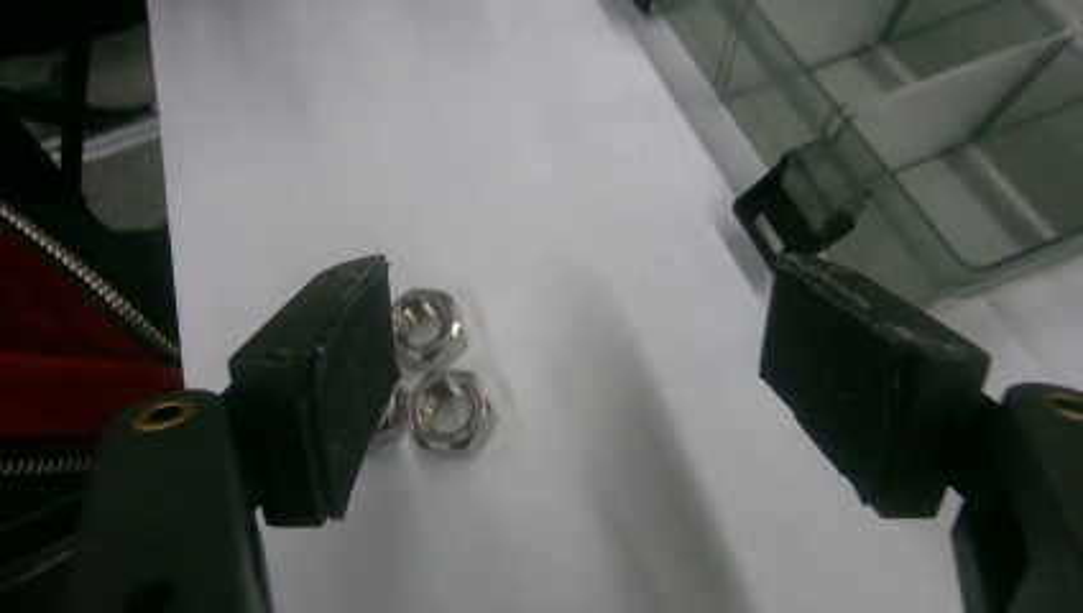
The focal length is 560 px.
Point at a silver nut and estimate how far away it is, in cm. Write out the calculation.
Position in the image: (453, 417)
Edge pixels: (409, 411), (491, 411)
Size in pixels = 491 − 409 = 82 px
True size ≈ 2.2 cm
Depth = focal length × true size / size in pixels = 560 × 2.2 / 82 = 15.0 cm
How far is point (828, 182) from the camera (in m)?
0.140
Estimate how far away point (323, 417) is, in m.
0.071
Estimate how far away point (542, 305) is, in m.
0.167
